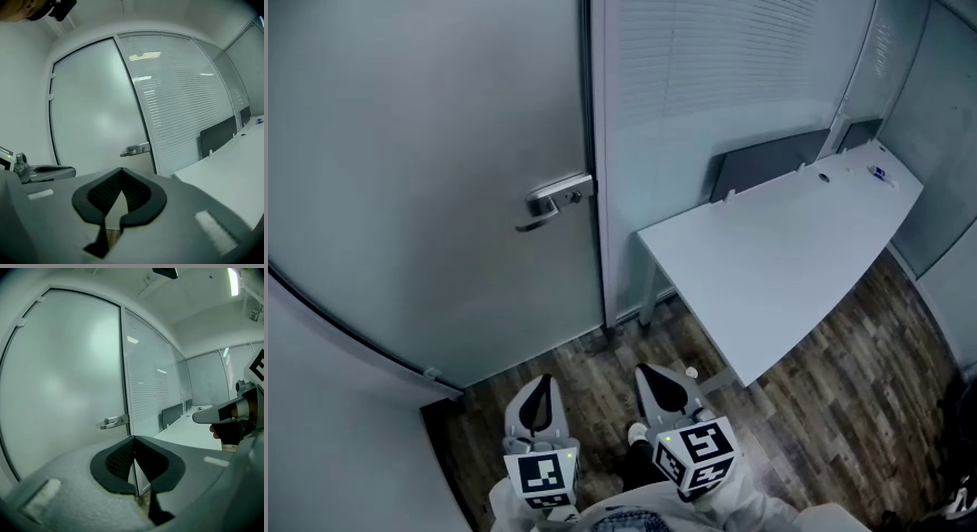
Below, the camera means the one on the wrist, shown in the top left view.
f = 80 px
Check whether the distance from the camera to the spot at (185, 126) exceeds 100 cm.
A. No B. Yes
A
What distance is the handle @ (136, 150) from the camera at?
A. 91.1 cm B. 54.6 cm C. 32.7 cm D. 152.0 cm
B
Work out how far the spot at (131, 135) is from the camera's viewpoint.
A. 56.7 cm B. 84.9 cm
A
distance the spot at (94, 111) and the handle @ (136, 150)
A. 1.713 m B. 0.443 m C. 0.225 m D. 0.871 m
B
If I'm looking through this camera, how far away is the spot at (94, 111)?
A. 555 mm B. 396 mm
A
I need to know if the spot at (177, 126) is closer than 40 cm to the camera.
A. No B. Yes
A
